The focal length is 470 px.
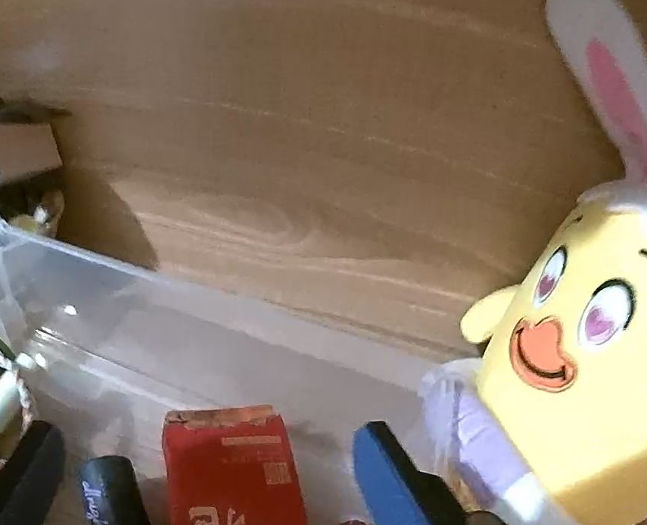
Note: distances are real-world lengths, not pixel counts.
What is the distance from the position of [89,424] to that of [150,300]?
0.082 meters

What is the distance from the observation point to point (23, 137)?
0.816ft

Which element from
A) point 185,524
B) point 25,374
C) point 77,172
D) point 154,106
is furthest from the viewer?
point 77,172

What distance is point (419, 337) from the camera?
324 mm

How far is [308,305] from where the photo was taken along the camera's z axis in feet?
1.071

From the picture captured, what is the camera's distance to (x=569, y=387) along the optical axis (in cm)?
16.4

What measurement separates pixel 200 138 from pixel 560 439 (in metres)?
0.251

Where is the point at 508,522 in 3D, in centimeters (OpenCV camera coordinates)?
(7.5, 9.2, 14.6)

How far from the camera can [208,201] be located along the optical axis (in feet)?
0.976

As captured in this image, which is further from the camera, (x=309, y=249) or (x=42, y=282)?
(x=309, y=249)

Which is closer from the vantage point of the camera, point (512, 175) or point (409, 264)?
point (512, 175)

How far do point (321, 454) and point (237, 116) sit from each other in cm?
19.7

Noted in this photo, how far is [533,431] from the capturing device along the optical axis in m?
0.168

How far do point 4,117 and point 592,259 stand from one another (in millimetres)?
326

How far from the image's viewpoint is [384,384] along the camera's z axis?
0.278 metres

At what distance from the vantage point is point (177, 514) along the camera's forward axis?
6.14 inches

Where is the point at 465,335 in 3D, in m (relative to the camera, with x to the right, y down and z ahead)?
(0.094, 0.044, 0.291)

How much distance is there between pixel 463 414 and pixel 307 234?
157 millimetres

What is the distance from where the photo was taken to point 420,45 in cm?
22.9

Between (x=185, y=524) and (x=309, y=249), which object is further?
(x=309, y=249)

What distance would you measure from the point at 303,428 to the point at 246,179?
15.3 cm

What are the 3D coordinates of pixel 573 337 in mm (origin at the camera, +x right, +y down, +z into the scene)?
(105, 26, 171)

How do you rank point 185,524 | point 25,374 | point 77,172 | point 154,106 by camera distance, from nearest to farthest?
point 185,524 < point 25,374 < point 154,106 < point 77,172
